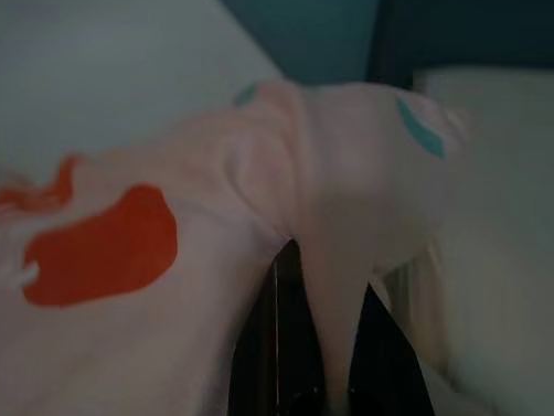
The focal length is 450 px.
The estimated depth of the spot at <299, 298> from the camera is 79 mm.
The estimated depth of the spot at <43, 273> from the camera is 136 mm.
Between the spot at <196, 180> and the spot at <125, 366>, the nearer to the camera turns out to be the spot at <125, 366>.
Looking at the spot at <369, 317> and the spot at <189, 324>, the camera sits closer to the spot at <369, 317>.
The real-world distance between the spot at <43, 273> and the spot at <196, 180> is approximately 55 mm.
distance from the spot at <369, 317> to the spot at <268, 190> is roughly 51 mm
